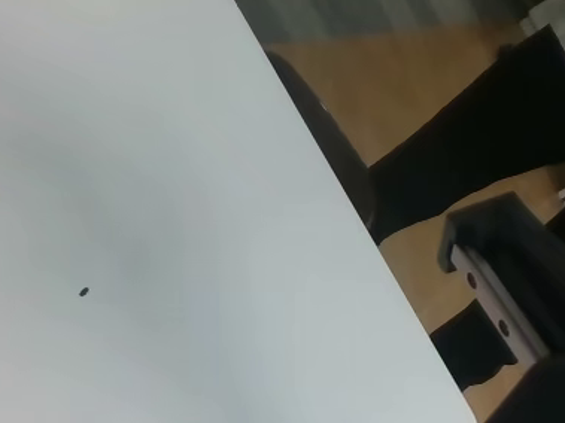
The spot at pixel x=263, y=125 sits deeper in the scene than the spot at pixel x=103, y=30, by 9.3 cm.
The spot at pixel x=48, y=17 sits 54.1 cm from the camera.
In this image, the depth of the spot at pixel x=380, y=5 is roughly 303.6 cm.
